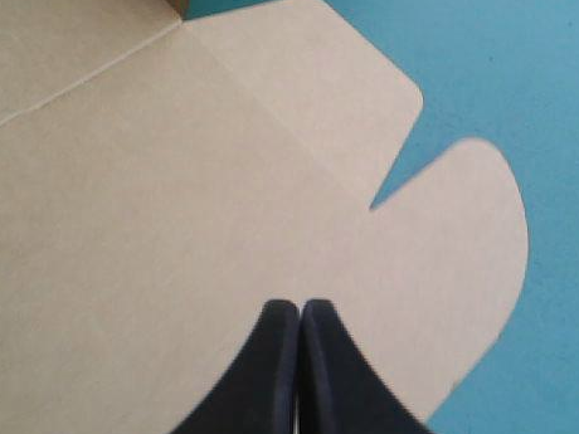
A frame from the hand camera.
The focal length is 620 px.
- Next, the distance between the spot at x=118, y=405 and the spot at x=103, y=279. Use inches.
- around 2.5 inches
- If I drew a straight line from the spot at x=297, y=167 to the spot at x=535, y=225, how long would it be (inches)?
- around 6.2 inches
- is the spot at x=535, y=225 more distant from the lens than the spot at x=225, y=302
(Y/N)
- Y
- Tell me how far into the scene the spot at x=228, y=174 sits, measured from the camera. Use inches.
- around 14.7 inches
